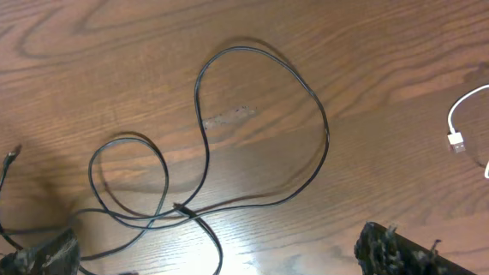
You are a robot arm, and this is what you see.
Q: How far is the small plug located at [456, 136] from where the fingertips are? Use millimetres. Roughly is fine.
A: 445mm
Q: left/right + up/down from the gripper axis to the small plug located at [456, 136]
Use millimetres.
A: right 335mm, then down 66mm
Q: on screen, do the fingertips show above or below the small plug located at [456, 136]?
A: below
